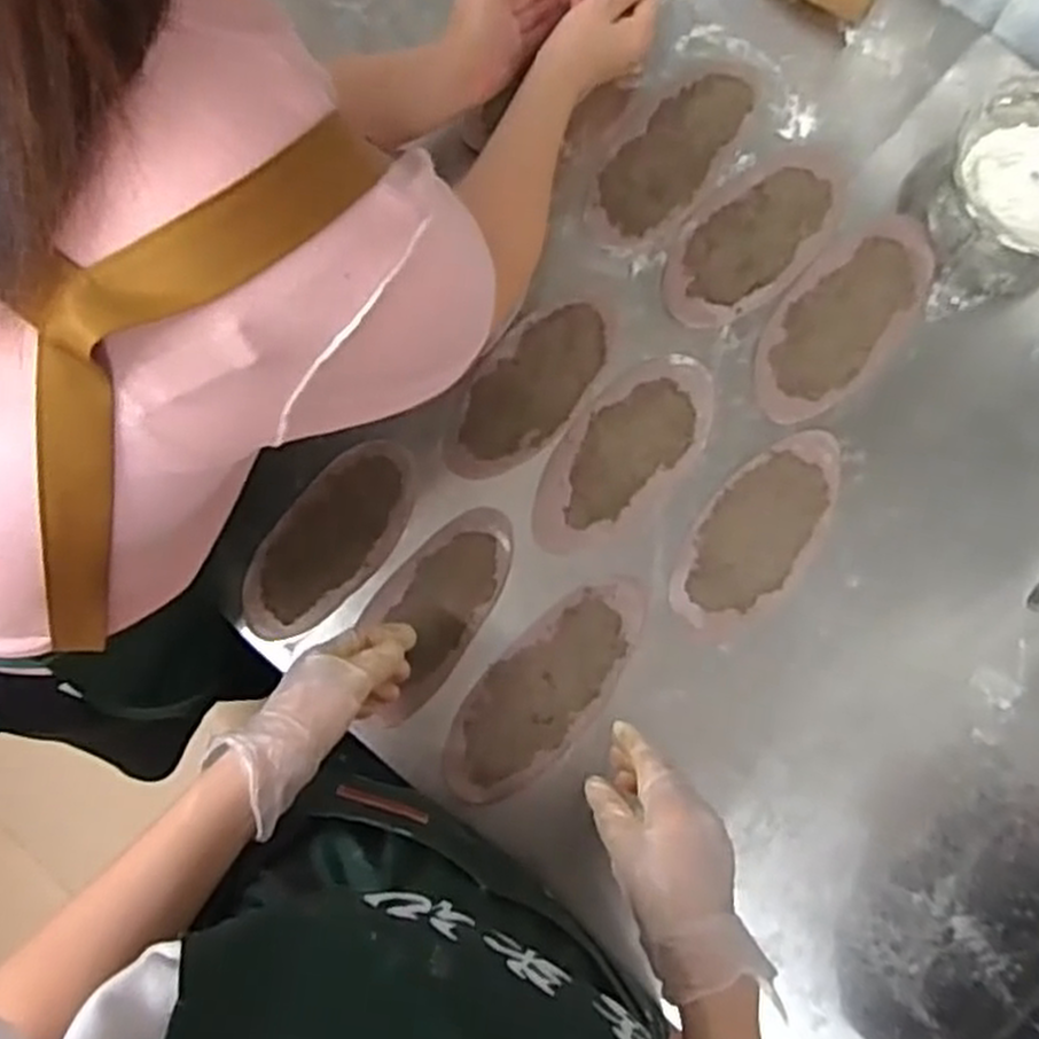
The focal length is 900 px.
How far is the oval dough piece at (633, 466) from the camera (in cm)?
72.6
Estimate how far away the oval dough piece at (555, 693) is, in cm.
71.7
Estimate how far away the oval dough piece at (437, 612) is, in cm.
72.3
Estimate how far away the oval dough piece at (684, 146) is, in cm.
75.4
